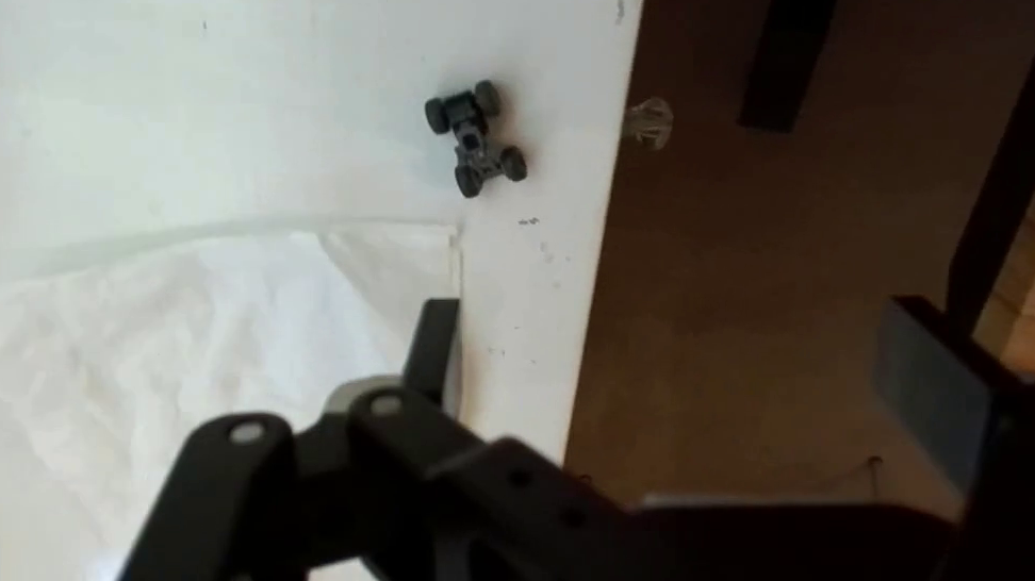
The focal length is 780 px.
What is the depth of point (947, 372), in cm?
13.4
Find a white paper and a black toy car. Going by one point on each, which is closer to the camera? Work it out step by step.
White paper: at (161, 339), depth ≈ 31.4 cm
Black toy car: at (459, 113), depth ≈ 26.9 cm
Comparison: 26.9 < 31.4
Closer to the camera: black toy car
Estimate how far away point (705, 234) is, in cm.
107.9
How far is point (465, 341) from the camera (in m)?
0.314
